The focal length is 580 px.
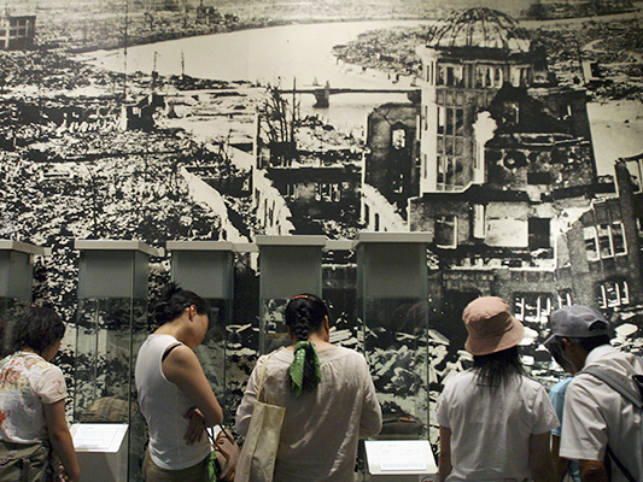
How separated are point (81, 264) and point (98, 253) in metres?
0.16

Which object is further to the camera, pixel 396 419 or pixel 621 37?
pixel 621 37

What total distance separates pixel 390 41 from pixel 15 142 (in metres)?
3.43

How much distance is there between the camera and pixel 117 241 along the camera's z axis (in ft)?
13.8

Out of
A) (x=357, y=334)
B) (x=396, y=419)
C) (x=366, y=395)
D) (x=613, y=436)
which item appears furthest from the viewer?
(x=357, y=334)

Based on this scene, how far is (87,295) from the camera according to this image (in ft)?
14.0

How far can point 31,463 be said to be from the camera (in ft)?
9.72

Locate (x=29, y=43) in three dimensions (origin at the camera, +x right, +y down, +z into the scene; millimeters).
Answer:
(-2648, -1789, 5256)

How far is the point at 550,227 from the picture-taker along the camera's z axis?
4.96 metres

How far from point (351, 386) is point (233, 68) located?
3.35 m

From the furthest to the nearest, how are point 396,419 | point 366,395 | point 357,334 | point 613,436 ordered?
point 357,334 > point 396,419 > point 366,395 > point 613,436

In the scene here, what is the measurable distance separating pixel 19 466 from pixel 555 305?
13.1 feet

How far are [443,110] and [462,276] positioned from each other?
145 cm

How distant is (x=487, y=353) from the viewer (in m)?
2.64

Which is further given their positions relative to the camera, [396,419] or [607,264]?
[607,264]

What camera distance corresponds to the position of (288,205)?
496 centimetres

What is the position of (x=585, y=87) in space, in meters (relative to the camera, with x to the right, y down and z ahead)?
(2.30, -1.34, 5.12)

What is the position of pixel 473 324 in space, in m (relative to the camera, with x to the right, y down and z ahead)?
(0.70, 0.39, 2.69)

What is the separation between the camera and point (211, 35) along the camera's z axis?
5.16 m

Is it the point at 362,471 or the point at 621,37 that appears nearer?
the point at 362,471

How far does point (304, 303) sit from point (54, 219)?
309 centimetres

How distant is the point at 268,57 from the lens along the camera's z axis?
5130 mm

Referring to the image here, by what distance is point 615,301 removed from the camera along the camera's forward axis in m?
4.90
